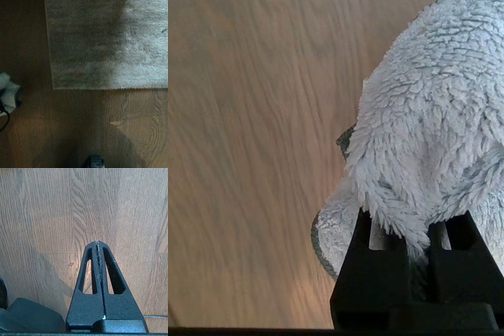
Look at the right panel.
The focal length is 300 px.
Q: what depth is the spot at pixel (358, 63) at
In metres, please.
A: 0.216 m
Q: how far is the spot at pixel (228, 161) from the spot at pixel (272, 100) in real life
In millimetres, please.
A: 65 mm
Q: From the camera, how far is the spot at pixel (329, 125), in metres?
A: 0.239 m
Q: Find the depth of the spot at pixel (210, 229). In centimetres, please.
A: 29.6 cm
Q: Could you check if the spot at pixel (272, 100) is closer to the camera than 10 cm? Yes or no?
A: no
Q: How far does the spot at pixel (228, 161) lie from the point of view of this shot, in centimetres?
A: 26.5 cm
